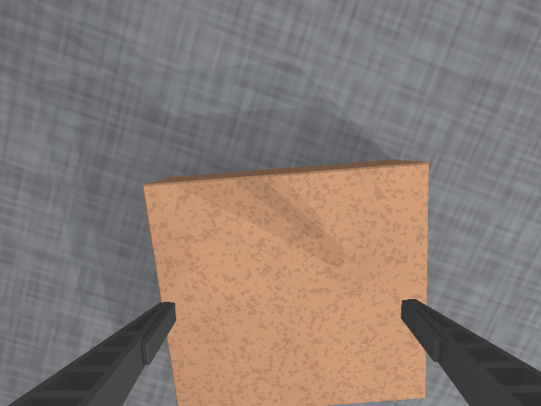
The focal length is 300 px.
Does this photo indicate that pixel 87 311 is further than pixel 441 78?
Yes

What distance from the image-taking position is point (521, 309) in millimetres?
173

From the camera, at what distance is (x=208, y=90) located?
0.501ft

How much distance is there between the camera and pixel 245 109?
154mm

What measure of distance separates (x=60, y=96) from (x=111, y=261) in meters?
0.09

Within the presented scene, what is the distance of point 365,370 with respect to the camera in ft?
0.45

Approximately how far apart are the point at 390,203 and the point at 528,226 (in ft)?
0.34

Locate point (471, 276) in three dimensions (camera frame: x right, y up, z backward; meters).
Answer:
(0.114, -0.042, -0.169)

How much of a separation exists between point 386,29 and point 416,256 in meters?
0.11

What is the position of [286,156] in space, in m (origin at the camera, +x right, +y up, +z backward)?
(0.008, 0.024, -0.158)

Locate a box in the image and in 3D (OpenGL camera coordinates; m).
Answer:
(292, 284), at (0.009, -0.035, -0.130)

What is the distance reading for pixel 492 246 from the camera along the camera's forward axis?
16.6 cm

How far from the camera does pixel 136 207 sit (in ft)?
0.54

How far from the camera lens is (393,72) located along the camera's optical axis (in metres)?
0.15

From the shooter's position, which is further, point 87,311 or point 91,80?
point 87,311

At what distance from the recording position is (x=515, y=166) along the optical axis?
0.519 ft

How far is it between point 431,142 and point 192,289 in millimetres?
139
